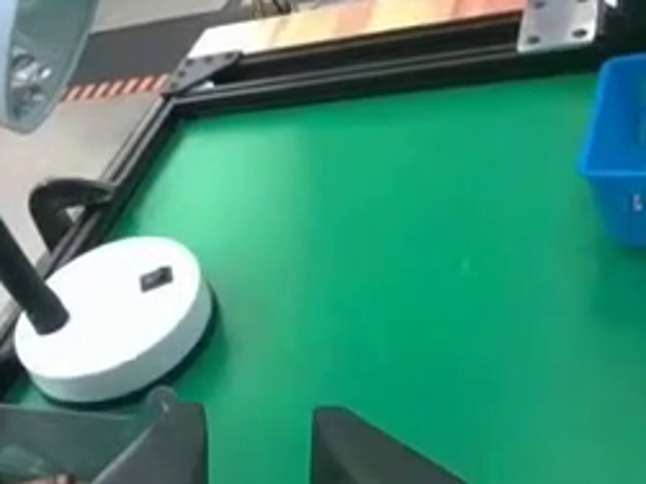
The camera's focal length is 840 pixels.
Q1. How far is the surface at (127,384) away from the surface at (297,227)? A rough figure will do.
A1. Roughly 16 cm.

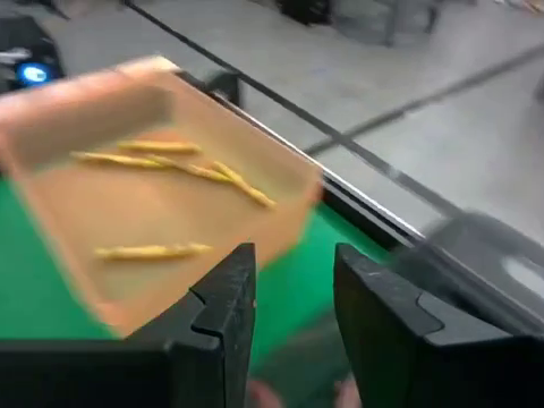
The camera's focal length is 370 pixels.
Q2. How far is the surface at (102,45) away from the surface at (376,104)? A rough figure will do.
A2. Roughly 202 cm.

